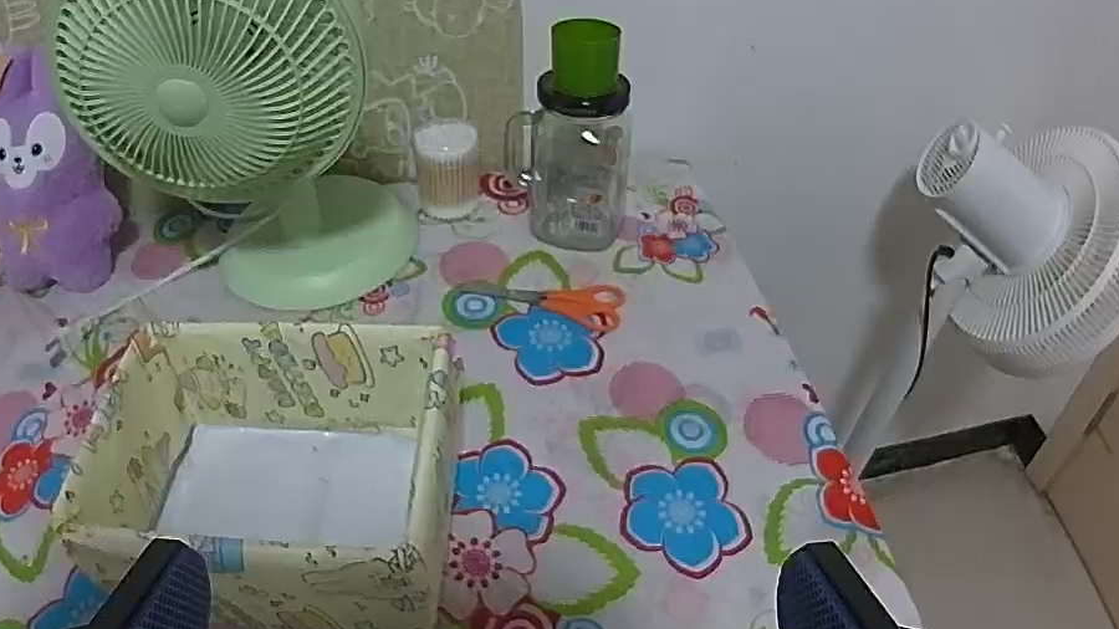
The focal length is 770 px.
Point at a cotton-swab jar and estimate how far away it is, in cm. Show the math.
Position in the image: (445, 148)
Opposite edges: (445, 122), (445, 218)
Apparent size = 218 - 122 = 96 px
True size: about 8.5 cm
Depth = focal length * true size / apparent size = 770 * 8.5 / 96 = 68.2 cm
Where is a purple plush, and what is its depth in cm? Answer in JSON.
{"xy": [59, 221], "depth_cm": 58.5}
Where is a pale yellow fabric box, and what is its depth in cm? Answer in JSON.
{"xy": [313, 378], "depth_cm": 46.3}
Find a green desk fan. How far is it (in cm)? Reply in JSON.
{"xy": [210, 64], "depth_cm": 40.3}
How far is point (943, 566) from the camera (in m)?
1.168
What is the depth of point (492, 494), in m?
0.471
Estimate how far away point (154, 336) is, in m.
0.447
